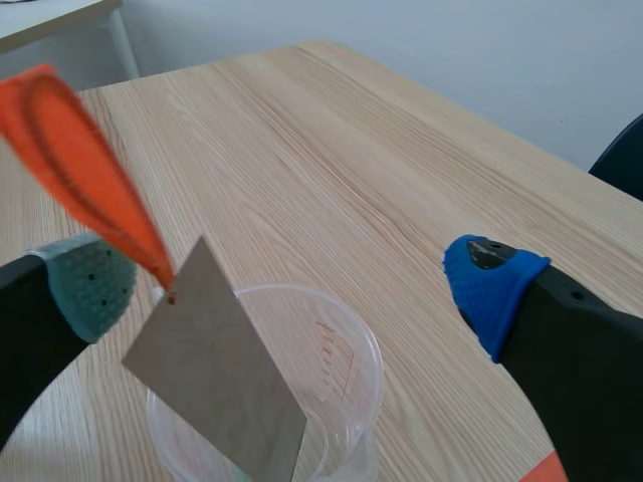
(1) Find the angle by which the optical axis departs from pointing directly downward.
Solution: 45 deg.
